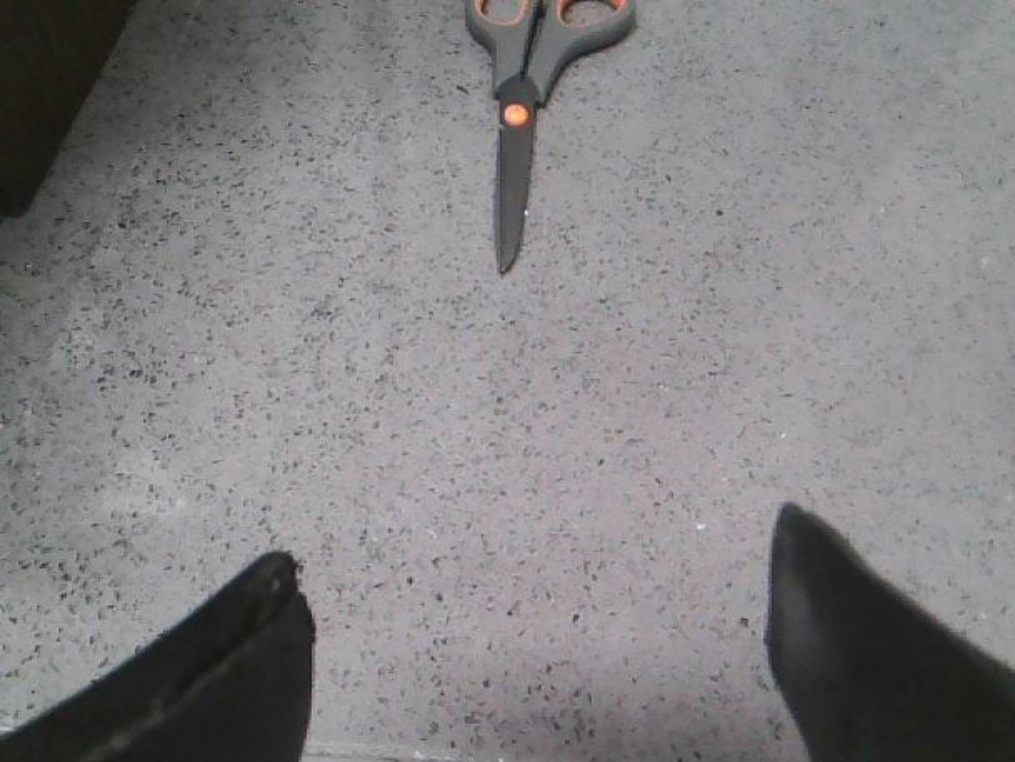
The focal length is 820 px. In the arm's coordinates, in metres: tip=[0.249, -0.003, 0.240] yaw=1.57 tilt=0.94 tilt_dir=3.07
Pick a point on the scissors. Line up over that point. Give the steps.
Scissors: at (530, 45)
Spot straight below the gripper: (503, 761)
Gap right in the picture ~ 0.011 m
Gap up in the picture ~ 0.299 m
Picture right, in the arm's axes = (cos(yaw), sin(yaw)) = (cos(1.57), sin(1.57)) = (0.001, 1.000)
Picture up, in the arm's axes = (-sin(yaw), cos(yaw)) = (-1.000, 0.001)
Move = gap right * picture right + gap up * picture up = 0.011 * (0.001, 1.000) + 0.299 * (-1.000, 0.001) = (-0.299, 0.011) m
Target = tip + move = (0.249, -0.003) + (-0.299, 0.011) = (-0.050, 0.008) m
Distance to move = sqrt((-0.299)**2 + 0.011**2) = 0.299 m
Already lined up (within 0.02 m)? 0.299 >= 0.02, so no
